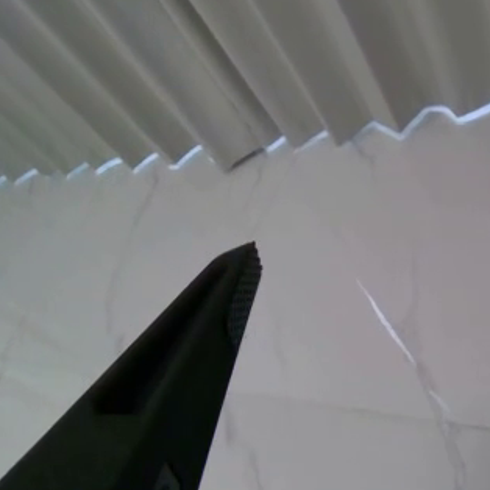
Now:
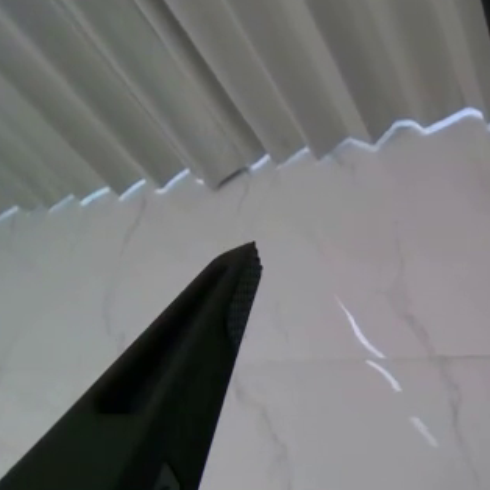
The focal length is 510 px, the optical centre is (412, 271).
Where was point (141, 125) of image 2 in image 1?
[149, 97]
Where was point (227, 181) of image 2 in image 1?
[241, 163]
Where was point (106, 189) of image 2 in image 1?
[119, 161]
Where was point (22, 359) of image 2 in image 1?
[27, 347]
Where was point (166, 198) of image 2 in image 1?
[179, 176]
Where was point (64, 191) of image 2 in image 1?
[79, 158]
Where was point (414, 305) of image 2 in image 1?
[424, 347]
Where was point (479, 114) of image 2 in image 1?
out of view
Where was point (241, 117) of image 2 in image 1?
[253, 95]
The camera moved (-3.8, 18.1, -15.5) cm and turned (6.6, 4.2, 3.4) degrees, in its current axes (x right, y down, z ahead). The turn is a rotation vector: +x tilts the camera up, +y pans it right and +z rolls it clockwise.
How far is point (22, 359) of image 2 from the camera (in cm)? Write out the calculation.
Same point in image 1: (27, 347)
Lens distortion: too large to triangulate
Estimated depth ≈ 143.3 cm
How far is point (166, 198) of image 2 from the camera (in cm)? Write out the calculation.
Same point in image 1: (179, 176)
Lens distortion: small
With the camera's turn undone = (179, 176) rotated by (-6.6, -4.2, -3.4) degrees = (132, 249)
Disparity in y = 249 − 198 = 51 px
Pixels from centre = 249 − 271 = -22 px
Depth = (focal length × move down − pixels from centre × move ahead) / disparity = (510 × 18.1 − (-22) × (-15.5)) / 51 = (9231 − 341) / 51 = 8890 / 51 = 174.3 cm
